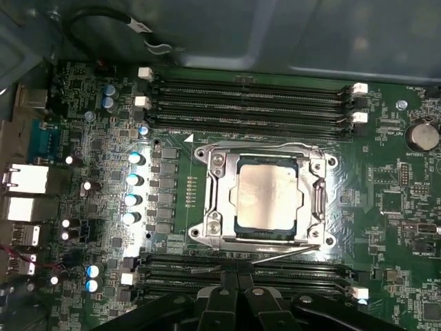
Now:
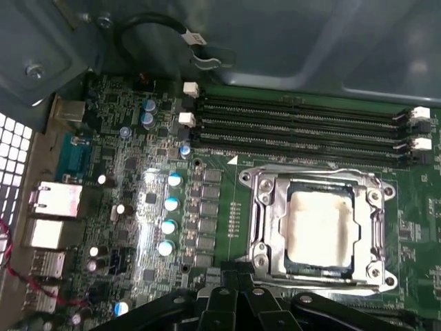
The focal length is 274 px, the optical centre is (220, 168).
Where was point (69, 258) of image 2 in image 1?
[46, 230]
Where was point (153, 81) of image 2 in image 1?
[113, 66]
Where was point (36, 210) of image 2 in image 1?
[10, 189]
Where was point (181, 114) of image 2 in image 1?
[136, 97]
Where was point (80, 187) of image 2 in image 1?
[46, 167]
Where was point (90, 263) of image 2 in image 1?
[63, 233]
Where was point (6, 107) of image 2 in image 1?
out of view
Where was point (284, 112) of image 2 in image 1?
[235, 91]
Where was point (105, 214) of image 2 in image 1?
[75, 191]
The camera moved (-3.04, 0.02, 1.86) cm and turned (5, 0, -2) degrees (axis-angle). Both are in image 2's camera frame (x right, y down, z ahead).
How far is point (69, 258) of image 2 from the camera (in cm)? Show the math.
Same point in image 1: (46, 230)
Lens distortion: small
With the camera's turn undone = (46, 230) rotated by (-5, 0, 2) degrees = (39, 249)
Shift in x = 39 - 69 = -30 px
Pixels from centre = 39 - 220 = -181 px
Depth = (focal length * move right - pixels from centre * move ahead) / shift = (274 * (-3.04) - (-181) * 1.86) / (-30) = (-832.96 - (-336.66)) / (-30) = -496.3 / (-30) = 16.5 cm
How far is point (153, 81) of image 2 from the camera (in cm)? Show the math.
Same point in image 1: (113, 66)
Lens distortion: small
With the camera's turn undone = (113, 66) rotated by (-5, 0, 2) degrees = (119, 89)
Shift in x = 119 - 153 = -34 px
Pixels from centre = 119 - 220 = -101 px
Depth = (focal length * move right - pixels from centre * move ahead) / shift = (274 * (-3.04) - (-101) * 1.86) / (-34) = (-832.96 - (-187.86)) / (-34) = -645.1 / (-34) = 19.0 cm
